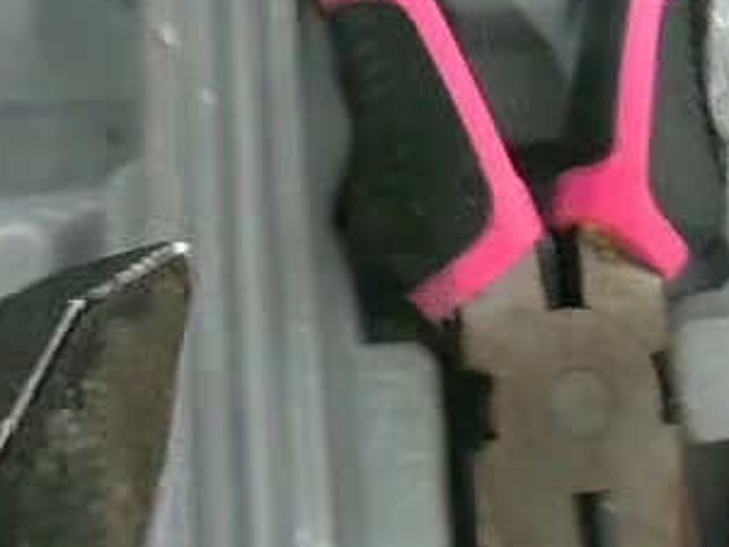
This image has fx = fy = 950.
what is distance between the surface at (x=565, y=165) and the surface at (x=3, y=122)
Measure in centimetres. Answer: 8
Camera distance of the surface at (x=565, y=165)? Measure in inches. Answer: 5
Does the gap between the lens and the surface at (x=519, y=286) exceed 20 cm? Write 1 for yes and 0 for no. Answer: 0
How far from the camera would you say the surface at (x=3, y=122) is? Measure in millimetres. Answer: 134
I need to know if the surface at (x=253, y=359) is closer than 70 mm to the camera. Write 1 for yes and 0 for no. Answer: 0
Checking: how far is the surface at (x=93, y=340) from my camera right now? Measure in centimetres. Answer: 8
